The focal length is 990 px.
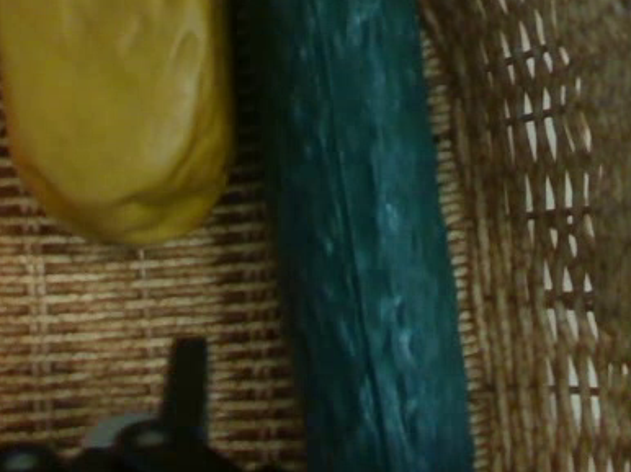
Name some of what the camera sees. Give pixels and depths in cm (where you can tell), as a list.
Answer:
- potato (116,44): 21.7 cm
- cucumber (363,222)

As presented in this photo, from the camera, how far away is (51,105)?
0.219 metres

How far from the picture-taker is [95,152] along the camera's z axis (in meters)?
0.218

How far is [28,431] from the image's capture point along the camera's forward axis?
263mm

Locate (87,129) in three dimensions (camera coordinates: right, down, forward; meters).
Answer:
(-0.051, -0.024, 0.218)

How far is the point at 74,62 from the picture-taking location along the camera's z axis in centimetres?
21.8

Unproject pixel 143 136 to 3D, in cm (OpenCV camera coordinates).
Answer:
(-3.8, -2.2, 21.7)

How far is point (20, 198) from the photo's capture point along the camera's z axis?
0.866ft

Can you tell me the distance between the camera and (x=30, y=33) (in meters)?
0.220

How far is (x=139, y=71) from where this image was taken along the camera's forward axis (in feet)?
0.710

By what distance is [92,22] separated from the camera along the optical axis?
21.7 cm
